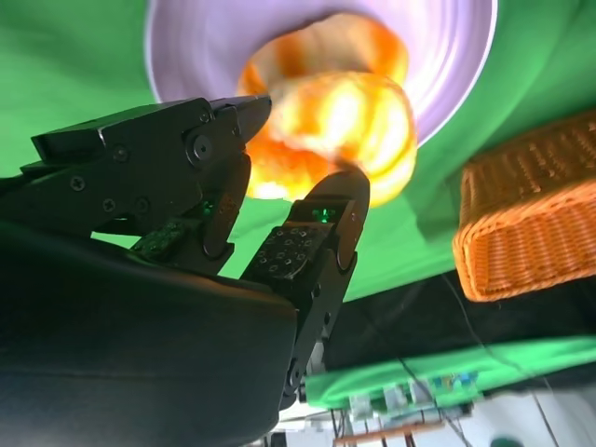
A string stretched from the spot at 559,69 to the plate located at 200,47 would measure 9.8 inches.
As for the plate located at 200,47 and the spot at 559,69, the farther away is the spot at 559,69.
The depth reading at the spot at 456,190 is 14.1 inches.
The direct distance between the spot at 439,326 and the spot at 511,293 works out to 18.8 inches.
